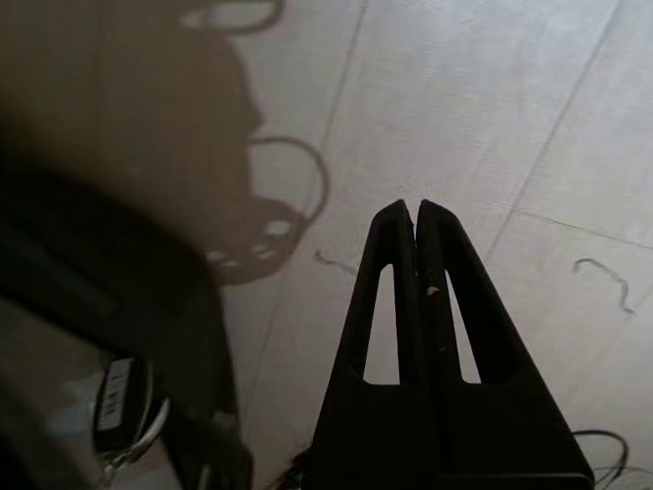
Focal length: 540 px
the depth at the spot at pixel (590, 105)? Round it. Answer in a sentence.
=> The camera is 18 in from the spot at pixel (590, 105).
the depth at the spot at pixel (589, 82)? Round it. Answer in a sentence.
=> The camera is 18 in from the spot at pixel (589, 82).
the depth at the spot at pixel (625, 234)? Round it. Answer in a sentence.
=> The camera is 21 in from the spot at pixel (625, 234).
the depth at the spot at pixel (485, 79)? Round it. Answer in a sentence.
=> The camera is 18 in from the spot at pixel (485, 79).
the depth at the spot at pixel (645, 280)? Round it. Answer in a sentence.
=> The camera is 22 in from the spot at pixel (645, 280).
